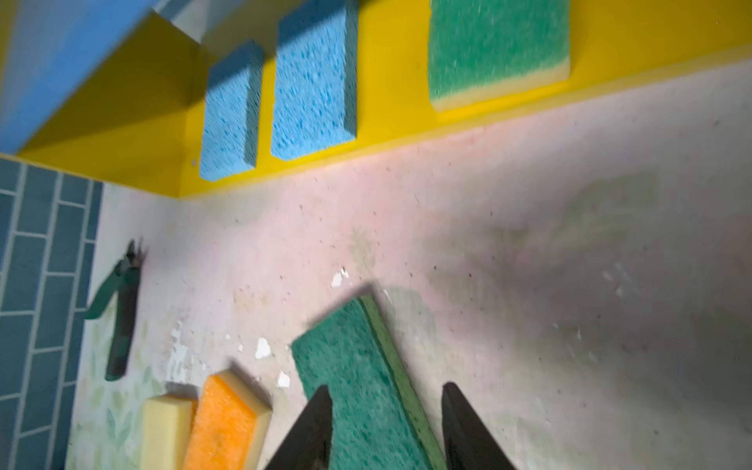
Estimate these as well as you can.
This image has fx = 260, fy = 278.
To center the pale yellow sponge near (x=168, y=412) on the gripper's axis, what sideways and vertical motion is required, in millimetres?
214 millimetres to the left, 172 millimetres down
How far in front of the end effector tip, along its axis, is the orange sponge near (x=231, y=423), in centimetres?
7.2 centimetres
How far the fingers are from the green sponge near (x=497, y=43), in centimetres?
16.5 centimetres
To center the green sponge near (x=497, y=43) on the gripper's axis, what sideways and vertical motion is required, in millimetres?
62 millimetres to the right, 113 millimetres up
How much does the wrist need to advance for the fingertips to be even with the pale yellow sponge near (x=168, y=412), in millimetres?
107 millimetres
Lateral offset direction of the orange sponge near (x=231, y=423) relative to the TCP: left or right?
left
